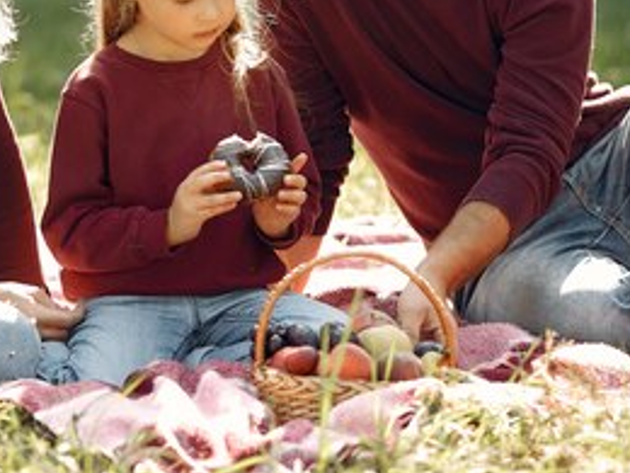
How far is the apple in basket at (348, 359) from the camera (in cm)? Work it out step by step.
Endpoints: (316, 366), (374, 366)
Physical size ~ 9.7 cm
Size in pixels = 374 - 316 = 58 px
Focal length ~ 2120 px
Depth = focal length * physical size / size in pixels = 2120 * 9.7 / 58 = 354.6 cm
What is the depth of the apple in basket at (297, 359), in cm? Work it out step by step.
Endpoints: (268, 359), (317, 369)
Physical size ~ 8.4 cm
Size in pixels = sqrt((317 - 268)**2 + (369 - 359)**2) = 50 px
Depth = focal length * physical size / size in pixels = 2120 * 8.4 / 50 = 356.2 cm
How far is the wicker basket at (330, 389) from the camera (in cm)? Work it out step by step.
Endpoints: (251, 376), (449, 308)
Physical size ~ 35.2 cm
Size in pixels = sqrt((449 - 251)**2 + (376 - 308)**2) = 209 px
Depth = focal length * physical size / size in pixels = 2120 * 35.2 / 209 = 357.1 cm
